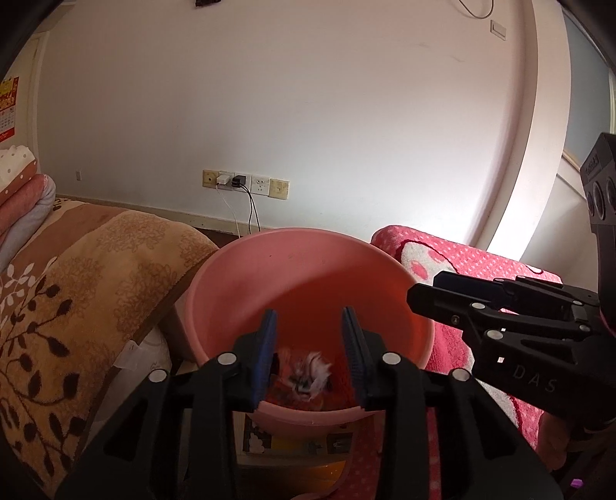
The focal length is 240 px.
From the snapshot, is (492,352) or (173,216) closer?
(492,352)

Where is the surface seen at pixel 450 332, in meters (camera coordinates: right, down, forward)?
(0.155, 0.086, 0.216)

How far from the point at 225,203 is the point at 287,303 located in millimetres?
919

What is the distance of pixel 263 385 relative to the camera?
78 mm

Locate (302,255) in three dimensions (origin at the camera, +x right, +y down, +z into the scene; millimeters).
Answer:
(-8, 2, 301)

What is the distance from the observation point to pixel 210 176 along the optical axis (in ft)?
3.357

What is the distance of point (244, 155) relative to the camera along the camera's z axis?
3.129 feet

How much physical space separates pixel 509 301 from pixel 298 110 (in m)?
0.950

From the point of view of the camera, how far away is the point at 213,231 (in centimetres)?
117.0

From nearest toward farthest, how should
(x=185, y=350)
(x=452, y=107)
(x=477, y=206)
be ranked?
(x=185, y=350) → (x=452, y=107) → (x=477, y=206)

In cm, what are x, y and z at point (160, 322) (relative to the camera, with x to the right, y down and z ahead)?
(-20.8, 9.7, 27.5)

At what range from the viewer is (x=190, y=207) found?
3.731 ft

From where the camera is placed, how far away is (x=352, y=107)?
78.3cm

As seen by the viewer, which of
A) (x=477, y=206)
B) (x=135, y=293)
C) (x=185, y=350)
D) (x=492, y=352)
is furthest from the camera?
(x=477, y=206)

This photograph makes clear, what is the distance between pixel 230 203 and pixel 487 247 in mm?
1268

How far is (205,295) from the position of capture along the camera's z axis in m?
0.204

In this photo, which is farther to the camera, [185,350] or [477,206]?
[477,206]

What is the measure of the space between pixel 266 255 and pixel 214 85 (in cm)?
95.2

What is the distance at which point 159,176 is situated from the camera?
105.2cm

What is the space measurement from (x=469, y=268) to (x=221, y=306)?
0.368 meters

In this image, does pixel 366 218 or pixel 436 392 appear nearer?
pixel 436 392

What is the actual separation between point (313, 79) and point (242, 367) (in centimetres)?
97.7

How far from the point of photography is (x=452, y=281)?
14.0 cm
